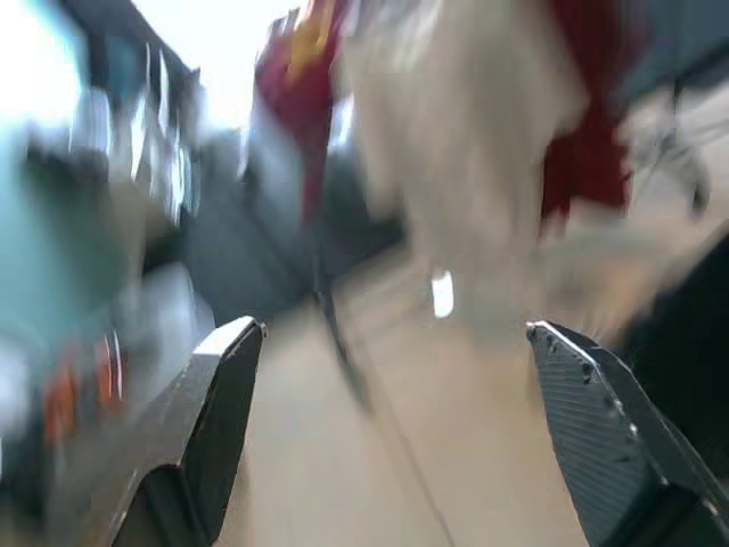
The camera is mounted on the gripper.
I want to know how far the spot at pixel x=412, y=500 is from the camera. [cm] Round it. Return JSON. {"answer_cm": 101}
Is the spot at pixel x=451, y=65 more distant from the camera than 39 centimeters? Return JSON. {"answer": true}
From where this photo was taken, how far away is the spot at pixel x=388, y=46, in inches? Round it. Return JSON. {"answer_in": 35}
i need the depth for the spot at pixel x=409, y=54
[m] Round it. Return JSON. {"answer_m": 0.87}
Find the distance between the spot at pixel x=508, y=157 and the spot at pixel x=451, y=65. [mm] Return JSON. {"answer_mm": 208}
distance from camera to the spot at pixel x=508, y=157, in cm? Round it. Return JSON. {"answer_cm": 92}
